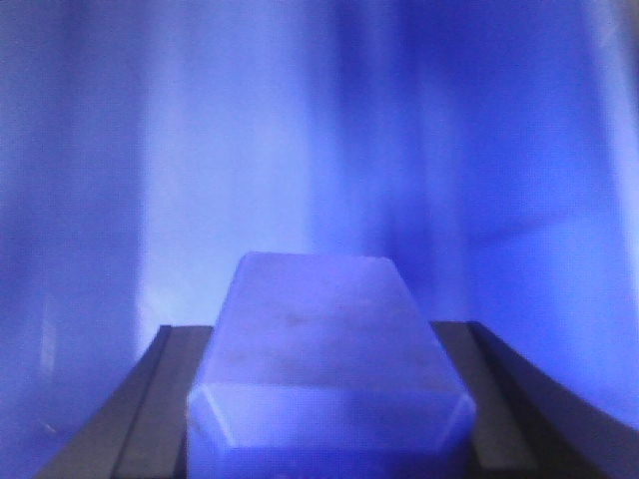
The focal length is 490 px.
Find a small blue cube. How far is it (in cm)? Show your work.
Pixel: (326, 381)
Endpoints: (201, 366), (451, 366)
Apparent span = 451 − 201 = 250 px
Real span ≈ 4.0 cm
Distance from the camera = focal length × real span ÷ apparent span = 490 × 4.0 ÷ 250 = 7.8 cm
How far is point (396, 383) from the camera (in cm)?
7.4
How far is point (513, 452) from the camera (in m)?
0.074
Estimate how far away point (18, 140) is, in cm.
34.6
